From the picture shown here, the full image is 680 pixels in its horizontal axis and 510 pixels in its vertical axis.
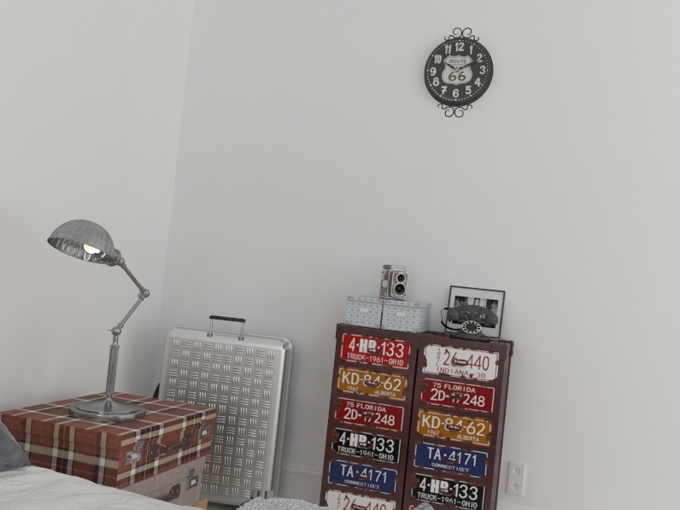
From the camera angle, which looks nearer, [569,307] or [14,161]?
[14,161]

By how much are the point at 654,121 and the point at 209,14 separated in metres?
2.28

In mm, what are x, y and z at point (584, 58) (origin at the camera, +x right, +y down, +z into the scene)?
(1098, -881, 3358)

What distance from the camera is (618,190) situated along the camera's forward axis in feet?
10.8

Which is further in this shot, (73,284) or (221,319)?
(221,319)

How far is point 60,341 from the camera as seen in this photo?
328 centimetres

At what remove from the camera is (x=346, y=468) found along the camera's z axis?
3.32 meters

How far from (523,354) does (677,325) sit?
2.18 ft

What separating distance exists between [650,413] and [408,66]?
192 cm

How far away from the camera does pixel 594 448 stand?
10.7 ft

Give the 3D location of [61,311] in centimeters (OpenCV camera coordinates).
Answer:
(-118, 24, 327)

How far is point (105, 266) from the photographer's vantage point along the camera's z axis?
3.53 metres

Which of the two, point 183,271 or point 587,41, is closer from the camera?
point 587,41

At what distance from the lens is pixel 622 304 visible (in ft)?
10.7

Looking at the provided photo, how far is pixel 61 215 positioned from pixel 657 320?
2563 millimetres

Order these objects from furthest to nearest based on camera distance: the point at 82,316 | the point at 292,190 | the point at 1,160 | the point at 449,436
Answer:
the point at 292,190 > the point at 82,316 > the point at 449,436 > the point at 1,160

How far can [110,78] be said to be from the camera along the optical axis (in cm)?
344

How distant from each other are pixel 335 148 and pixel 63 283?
1393 mm

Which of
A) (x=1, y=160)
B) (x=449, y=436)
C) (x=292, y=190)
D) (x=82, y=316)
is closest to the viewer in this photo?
(x=1, y=160)

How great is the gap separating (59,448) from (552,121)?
7.93ft

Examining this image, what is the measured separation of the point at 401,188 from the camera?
3601 millimetres

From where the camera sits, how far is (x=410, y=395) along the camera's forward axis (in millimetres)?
3244

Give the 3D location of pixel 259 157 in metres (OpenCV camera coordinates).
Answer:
(-0.41, -0.49, 3.85)
